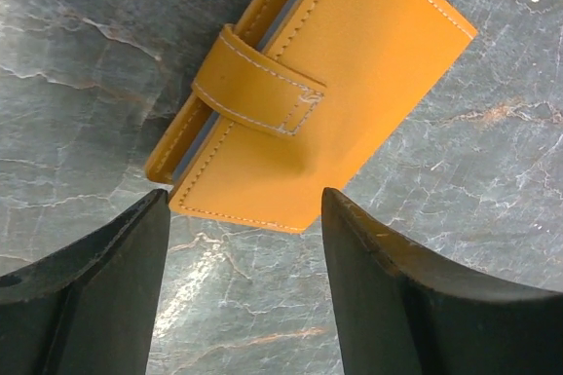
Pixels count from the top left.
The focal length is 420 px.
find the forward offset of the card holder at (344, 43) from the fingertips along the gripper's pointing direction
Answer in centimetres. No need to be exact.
2 cm
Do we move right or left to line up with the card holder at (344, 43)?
right
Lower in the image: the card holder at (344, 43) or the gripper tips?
the gripper tips
